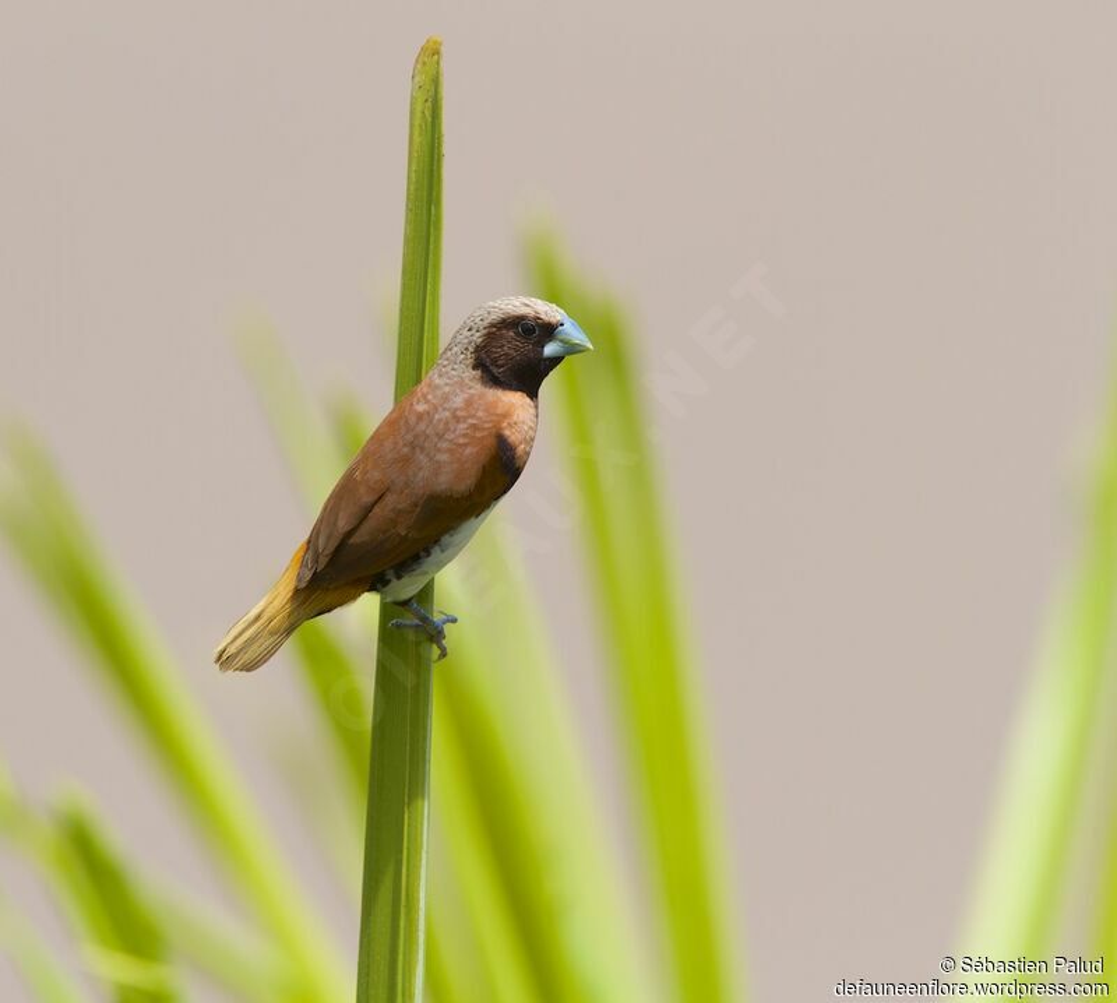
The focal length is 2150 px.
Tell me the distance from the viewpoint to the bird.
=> Its depth is about 45.5 centimeters.
